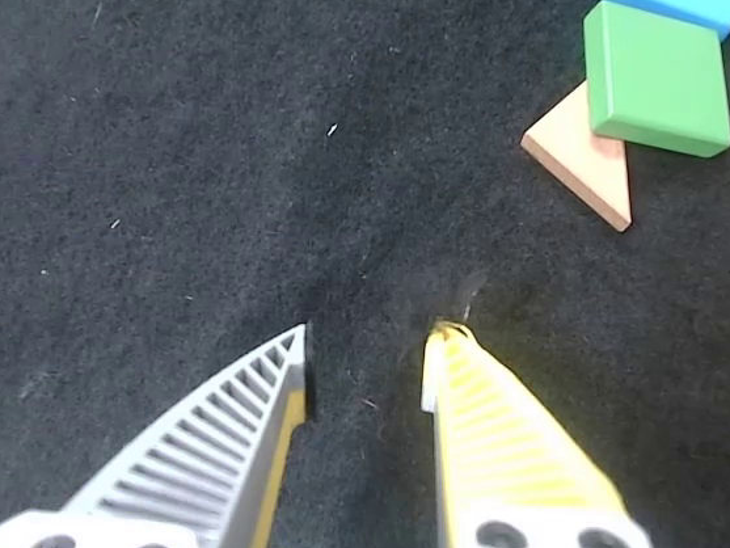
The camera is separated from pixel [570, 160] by 14.9 centimeters.
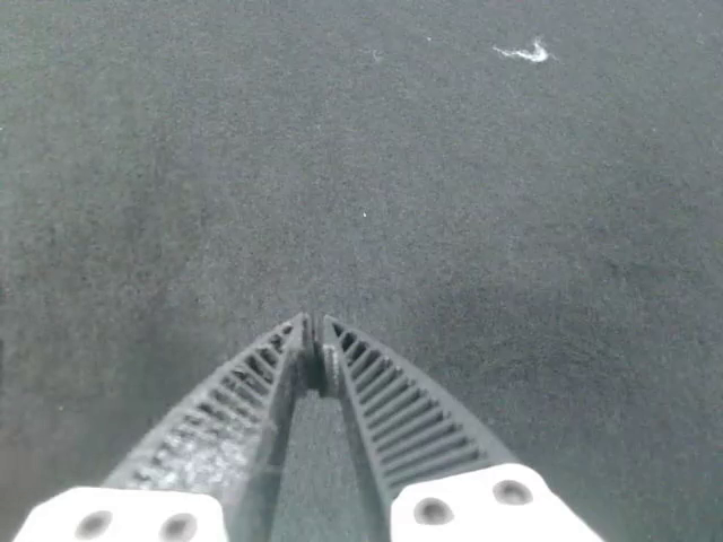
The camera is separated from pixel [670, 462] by 16.6 centimeters.
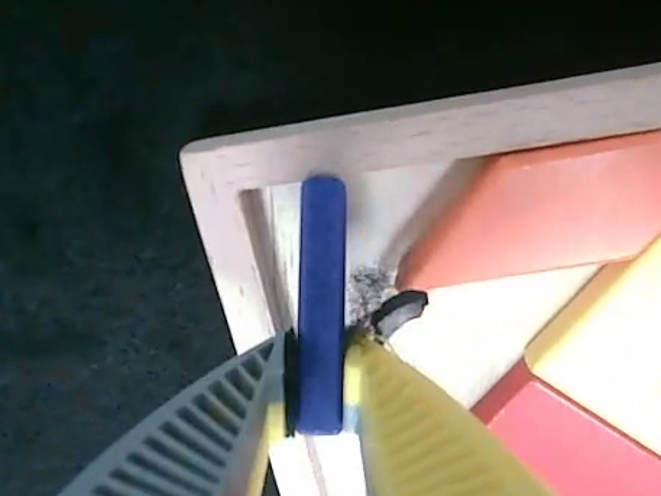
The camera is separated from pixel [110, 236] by 14.1 centimeters.
